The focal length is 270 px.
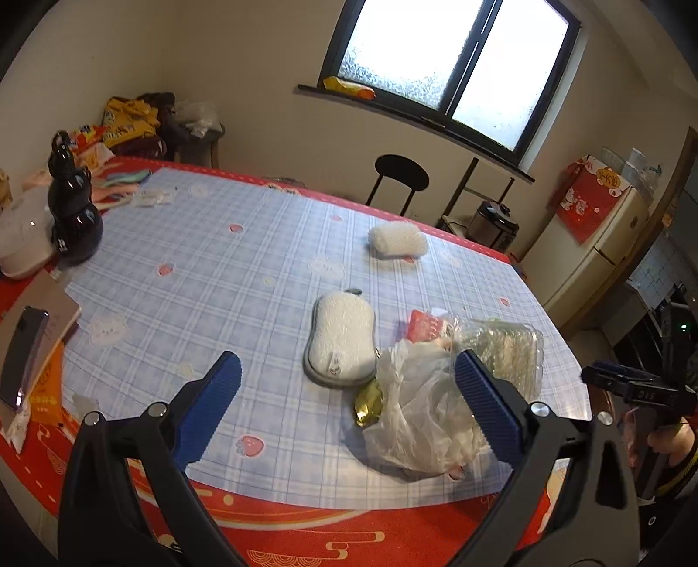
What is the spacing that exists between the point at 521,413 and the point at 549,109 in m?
2.06

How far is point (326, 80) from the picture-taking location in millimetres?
1011

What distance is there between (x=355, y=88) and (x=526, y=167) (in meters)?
1.25

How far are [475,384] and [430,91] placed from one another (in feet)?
5.21

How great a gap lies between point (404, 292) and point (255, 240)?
287 mm

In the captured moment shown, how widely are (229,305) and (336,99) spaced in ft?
3.81

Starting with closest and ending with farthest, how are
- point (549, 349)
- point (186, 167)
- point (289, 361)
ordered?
point (289, 361) → point (549, 349) → point (186, 167)

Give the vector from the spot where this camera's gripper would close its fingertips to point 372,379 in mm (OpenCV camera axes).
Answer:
(29, 91, 191)

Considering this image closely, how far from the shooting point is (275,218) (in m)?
0.53

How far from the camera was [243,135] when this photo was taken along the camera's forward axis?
113.0 cm

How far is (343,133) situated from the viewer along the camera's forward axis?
1207 millimetres

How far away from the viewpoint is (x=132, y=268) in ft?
1.08

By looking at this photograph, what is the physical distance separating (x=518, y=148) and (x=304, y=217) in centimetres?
173.1

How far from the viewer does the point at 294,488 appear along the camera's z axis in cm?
21.3

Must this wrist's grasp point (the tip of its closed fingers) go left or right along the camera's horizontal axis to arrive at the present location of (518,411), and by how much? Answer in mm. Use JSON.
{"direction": "right", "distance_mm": 54}

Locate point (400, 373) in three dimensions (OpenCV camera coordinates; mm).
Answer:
(51, 94, 256)

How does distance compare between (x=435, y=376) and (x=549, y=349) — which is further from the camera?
(x=549, y=349)

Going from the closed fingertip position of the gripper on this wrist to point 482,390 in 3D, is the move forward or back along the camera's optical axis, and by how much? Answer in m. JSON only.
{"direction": "back", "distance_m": 0.047}

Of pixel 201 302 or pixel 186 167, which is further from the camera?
pixel 186 167

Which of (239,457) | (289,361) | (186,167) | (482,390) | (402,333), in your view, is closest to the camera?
(482,390)

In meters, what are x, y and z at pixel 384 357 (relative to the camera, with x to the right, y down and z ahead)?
(0.039, 0.085, 0.283)

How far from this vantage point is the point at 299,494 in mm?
210

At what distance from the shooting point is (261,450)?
0.23 meters

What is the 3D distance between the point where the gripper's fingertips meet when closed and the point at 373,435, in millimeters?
169

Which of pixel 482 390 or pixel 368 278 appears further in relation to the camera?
pixel 368 278

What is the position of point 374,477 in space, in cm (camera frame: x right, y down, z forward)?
(2.9, 22.5, 24.3)

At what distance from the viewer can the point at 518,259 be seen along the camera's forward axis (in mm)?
1911
